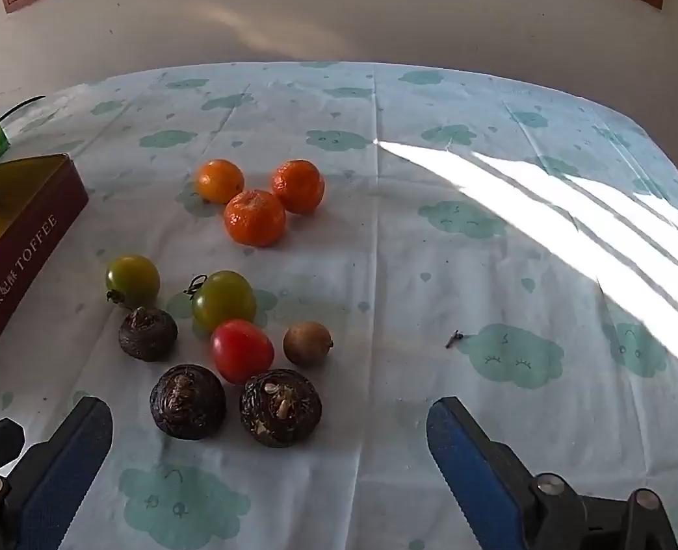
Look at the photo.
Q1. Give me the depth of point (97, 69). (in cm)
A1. about 75.8cm

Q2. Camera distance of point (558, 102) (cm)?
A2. about 50.2cm

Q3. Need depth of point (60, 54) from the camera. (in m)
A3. about 0.719m

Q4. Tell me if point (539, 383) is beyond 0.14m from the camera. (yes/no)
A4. yes

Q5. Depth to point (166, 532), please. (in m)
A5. about 0.146m

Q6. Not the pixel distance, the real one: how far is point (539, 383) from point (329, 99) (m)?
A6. about 0.388m

